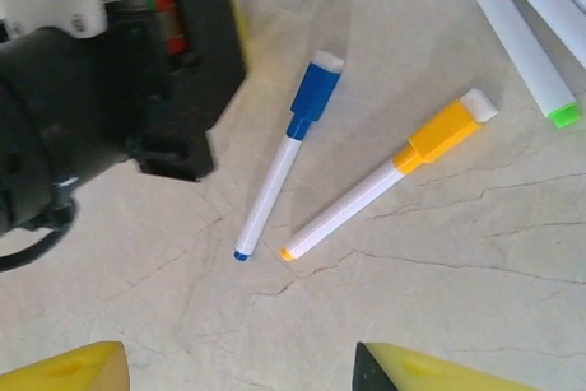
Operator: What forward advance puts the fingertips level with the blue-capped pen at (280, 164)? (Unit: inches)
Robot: Around 6.0 inches to go.
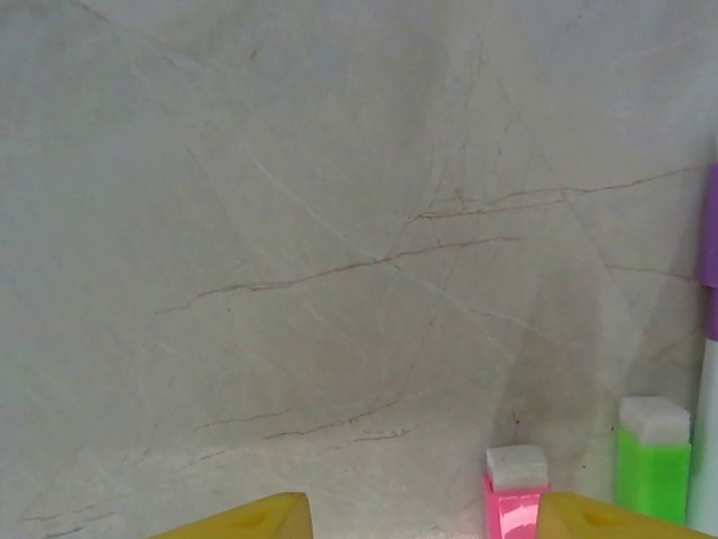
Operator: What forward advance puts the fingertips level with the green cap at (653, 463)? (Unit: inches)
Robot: Around 0.5 inches to go.
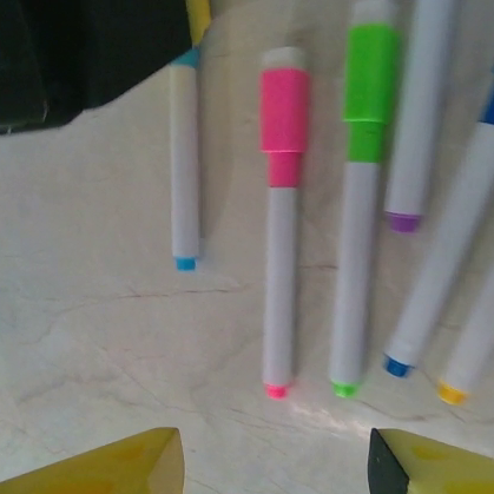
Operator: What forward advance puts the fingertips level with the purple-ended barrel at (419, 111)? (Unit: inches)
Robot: Around 2.3 inches to go.
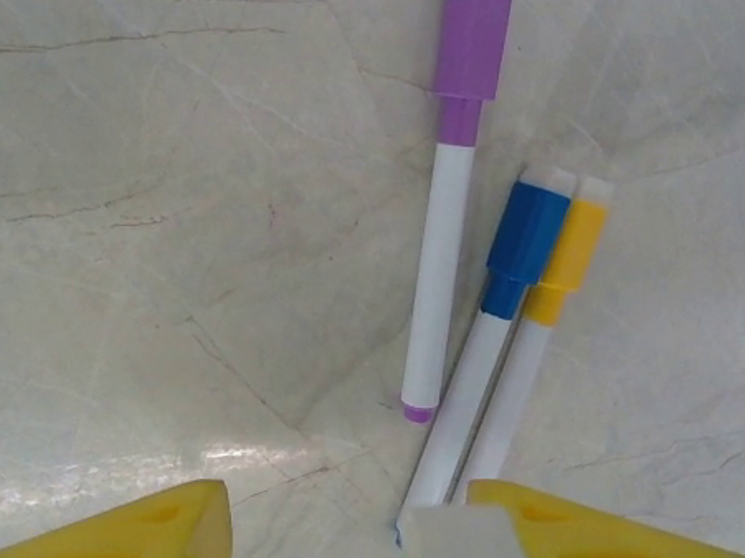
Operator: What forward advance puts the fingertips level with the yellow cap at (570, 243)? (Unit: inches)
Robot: Around 3.5 inches to go.
